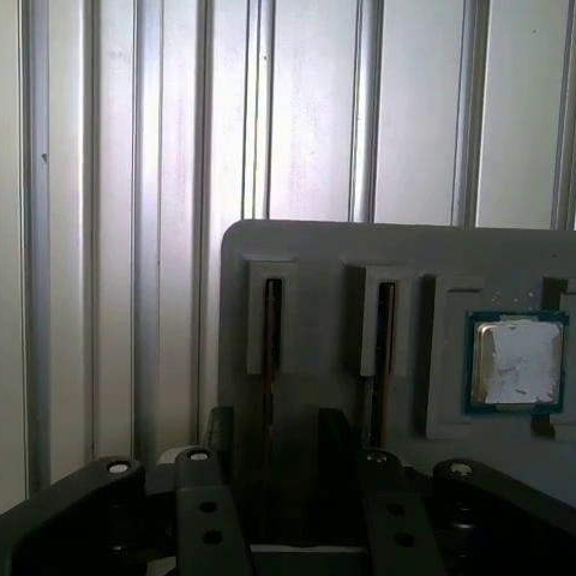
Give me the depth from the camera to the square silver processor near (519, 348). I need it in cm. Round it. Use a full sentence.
Along the camera's viewing axis, the square silver processor near (519, 348) is 16 centimeters out.
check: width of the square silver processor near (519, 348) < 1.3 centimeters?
No.
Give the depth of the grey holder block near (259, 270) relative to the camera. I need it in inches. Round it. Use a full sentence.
From the lens, the grey holder block near (259, 270) is about 6 inches away.
